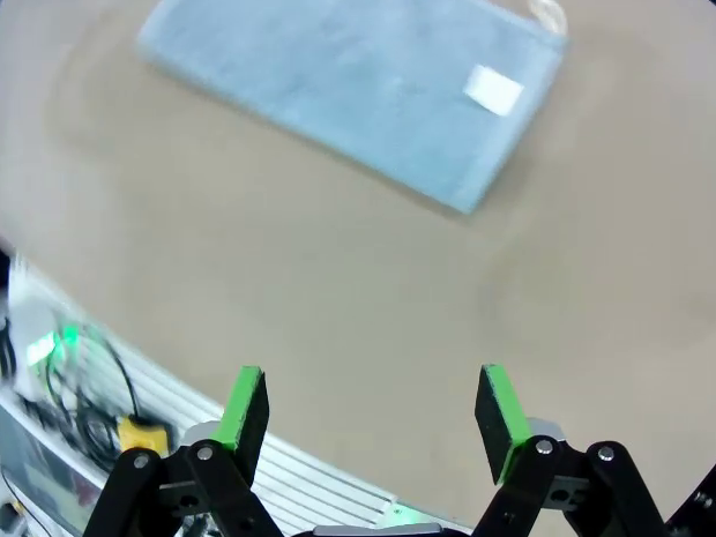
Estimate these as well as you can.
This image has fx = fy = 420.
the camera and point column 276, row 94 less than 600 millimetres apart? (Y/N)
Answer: Y
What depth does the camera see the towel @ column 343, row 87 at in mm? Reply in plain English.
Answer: Maybe 323 millimetres.
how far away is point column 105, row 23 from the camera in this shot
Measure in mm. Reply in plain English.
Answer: Somewhere near 358 millimetres.
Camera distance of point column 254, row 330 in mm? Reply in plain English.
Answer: 385 millimetres, roughly.
